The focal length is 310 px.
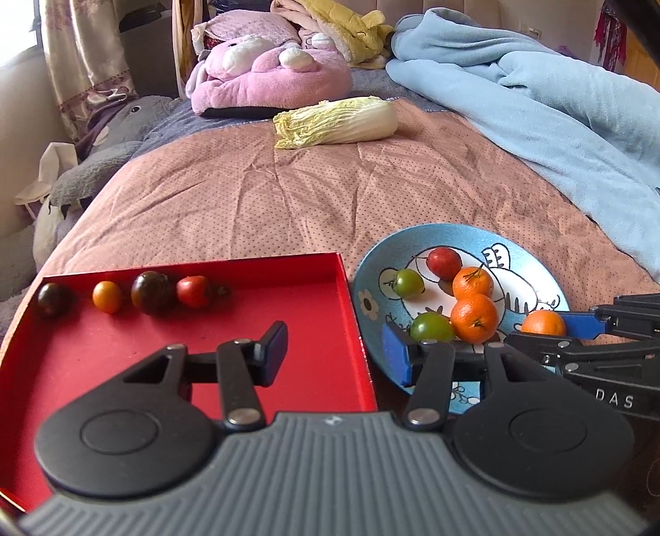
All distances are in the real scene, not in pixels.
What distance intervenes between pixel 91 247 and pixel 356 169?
0.38 meters

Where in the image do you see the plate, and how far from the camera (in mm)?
(371, 264), 273 mm

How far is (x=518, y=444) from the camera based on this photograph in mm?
44

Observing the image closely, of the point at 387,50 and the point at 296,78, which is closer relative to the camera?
the point at 296,78

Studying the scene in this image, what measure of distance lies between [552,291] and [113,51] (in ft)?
5.60

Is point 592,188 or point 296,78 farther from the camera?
point 296,78

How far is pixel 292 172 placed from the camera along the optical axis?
0.42 m

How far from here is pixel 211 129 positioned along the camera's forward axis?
0.54m

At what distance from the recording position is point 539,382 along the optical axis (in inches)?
2.40

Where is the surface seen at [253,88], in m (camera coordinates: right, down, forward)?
(-0.161, -0.329, 0.530)

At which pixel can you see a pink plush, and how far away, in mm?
[268,69], 533 mm

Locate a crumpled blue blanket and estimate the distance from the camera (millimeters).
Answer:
[536,95], 456 millimeters

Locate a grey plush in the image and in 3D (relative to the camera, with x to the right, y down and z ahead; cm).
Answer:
[115, 136], at (-87.3, -46.7, 92.5)

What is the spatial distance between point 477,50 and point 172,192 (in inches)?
31.15

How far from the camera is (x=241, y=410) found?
0.201 ft

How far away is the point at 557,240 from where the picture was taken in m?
0.30

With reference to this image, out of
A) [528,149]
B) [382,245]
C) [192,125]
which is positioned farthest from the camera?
[192,125]

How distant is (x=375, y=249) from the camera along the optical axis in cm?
27.9

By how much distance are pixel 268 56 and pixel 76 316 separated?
0.58 m

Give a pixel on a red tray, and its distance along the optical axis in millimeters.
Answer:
(103, 351), 205 millimeters

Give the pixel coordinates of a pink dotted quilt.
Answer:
[268,198]

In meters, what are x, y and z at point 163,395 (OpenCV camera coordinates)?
(-0.043, 0.035, 0.062)

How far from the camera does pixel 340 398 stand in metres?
0.20
